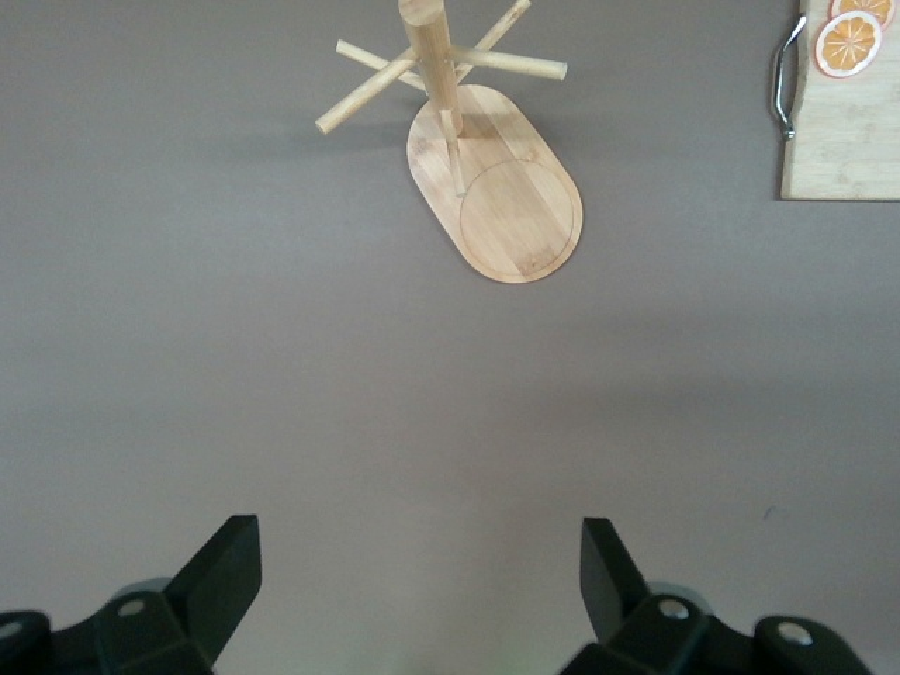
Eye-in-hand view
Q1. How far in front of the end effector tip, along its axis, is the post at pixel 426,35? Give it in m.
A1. 0.160

